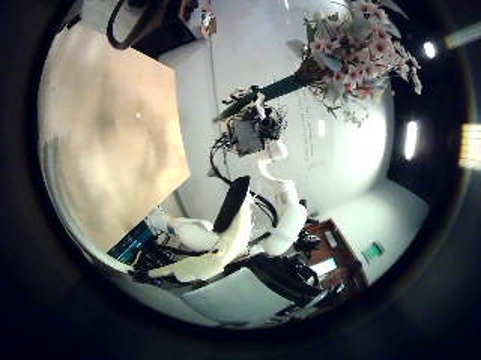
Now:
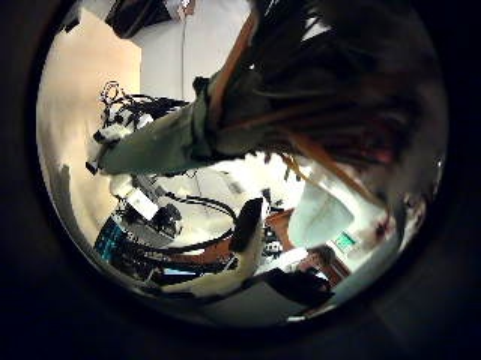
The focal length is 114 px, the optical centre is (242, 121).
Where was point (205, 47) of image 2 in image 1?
[232, 64]
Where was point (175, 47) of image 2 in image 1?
[204, 67]
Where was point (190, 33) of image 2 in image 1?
[216, 53]
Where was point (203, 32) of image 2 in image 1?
[228, 50]
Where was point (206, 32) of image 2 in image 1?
[231, 50]
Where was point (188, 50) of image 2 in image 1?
[217, 69]
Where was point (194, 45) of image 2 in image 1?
[222, 64]
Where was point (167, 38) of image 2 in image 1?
[195, 60]
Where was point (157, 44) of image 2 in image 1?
[187, 66]
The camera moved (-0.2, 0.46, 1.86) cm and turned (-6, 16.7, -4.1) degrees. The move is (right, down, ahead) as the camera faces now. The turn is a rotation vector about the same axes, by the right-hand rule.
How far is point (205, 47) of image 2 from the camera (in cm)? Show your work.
Match in image 1: (232, 64)
Lens distortion: too large to triangulate
Estimated depth ≈ 95.3 cm
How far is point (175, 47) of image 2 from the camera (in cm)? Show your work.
Match in image 1: (204, 67)
Lens distortion: too large to triangulate
Estimated depth ≈ 89.2 cm
